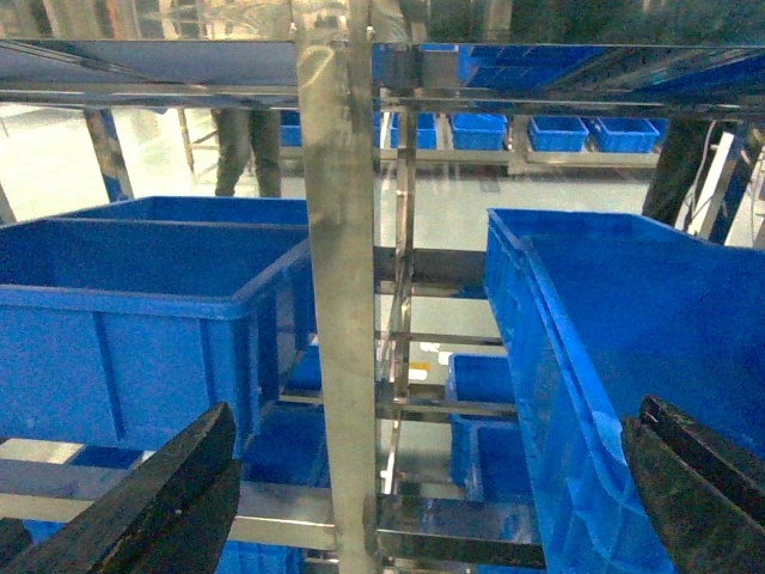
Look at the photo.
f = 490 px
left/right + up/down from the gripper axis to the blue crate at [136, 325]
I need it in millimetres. left by 238 / down by 171
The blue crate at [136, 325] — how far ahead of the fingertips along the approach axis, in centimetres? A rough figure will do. 29
